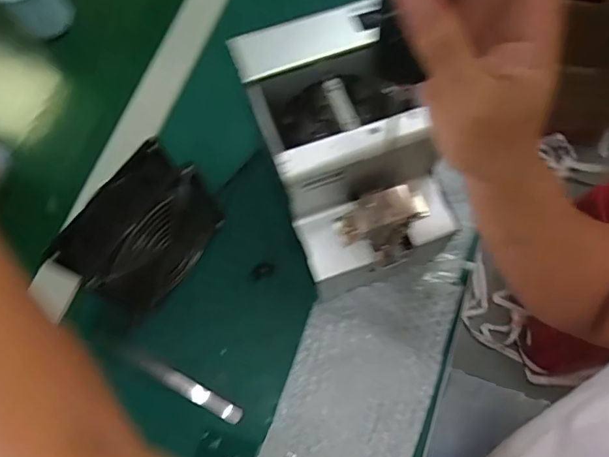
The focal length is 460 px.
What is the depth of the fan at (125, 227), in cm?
37.5
